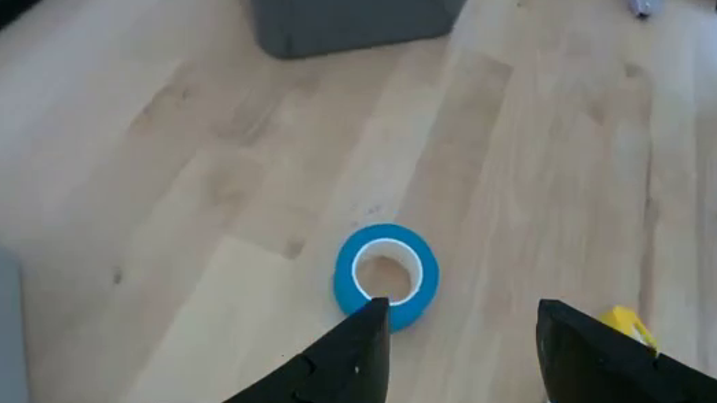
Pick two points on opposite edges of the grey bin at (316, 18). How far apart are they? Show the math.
Actual size: about 16.5 cm
Opposite edges: (254, 21), (454, 21)
Size in pixels = 454 - 254 = 200 px
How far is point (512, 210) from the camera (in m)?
0.333
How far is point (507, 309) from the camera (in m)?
0.295
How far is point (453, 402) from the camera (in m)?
0.260
